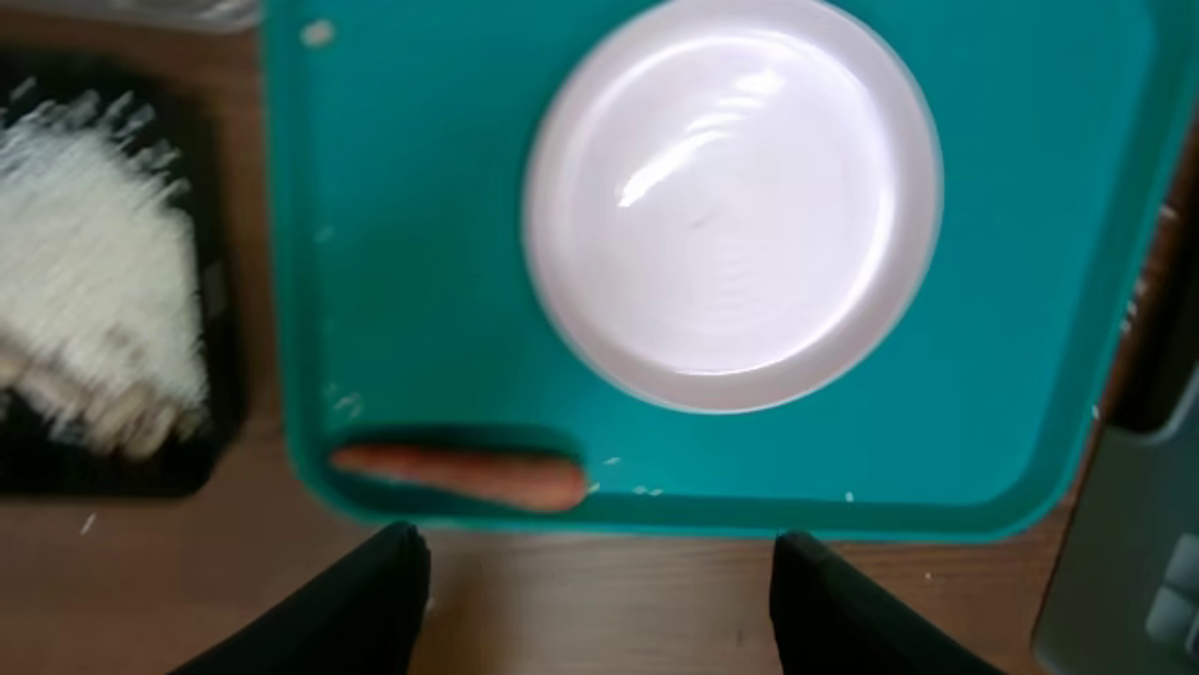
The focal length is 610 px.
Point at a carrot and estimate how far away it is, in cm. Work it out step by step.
Pixel: (534, 484)
Opposite edges: (333, 466), (585, 487)
Size in pixels = √((585 − 333)² + (487 − 466)²) = 253 px
Physical size ≈ 12.6 cm
Distance = focal length × physical size ÷ size in pixels = 610 × 12.6 ÷ 253 = 30.4 cm
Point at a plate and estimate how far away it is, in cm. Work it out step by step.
Pixel: (735, 177)
Opposite edges: (525, 206), (941, 206)
Size in pixels = 941 − 525 = 416 px
Physical size ≈ 20.0 cm
Distance = focal length × physical size ÷ size in pixels = 610 × 20.0 ÷ 416 = 29.3 cm
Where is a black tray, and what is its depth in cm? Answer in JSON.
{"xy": [47, 467], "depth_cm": 29.8}
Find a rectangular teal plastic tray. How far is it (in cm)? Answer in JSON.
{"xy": [926, 450], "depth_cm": 33.6}
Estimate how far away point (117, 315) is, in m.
0.278
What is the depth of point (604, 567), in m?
0.345
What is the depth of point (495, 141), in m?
0.274
